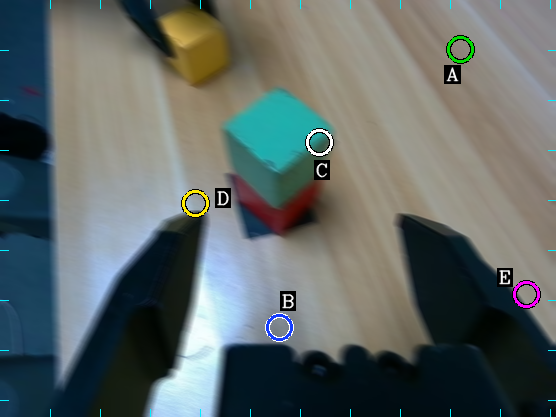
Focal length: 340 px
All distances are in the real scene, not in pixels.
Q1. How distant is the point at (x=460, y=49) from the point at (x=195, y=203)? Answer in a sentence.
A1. The distance is about 10.8in.

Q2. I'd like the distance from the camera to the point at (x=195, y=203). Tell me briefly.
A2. 9.4in or so.

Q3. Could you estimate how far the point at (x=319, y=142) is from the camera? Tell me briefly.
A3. About 6.7in from the camera.

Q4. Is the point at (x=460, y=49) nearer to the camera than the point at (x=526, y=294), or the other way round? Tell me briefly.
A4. The point at (x=526, y=294), I think.

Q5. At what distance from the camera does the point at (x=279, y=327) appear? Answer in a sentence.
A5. That's 7.9in.

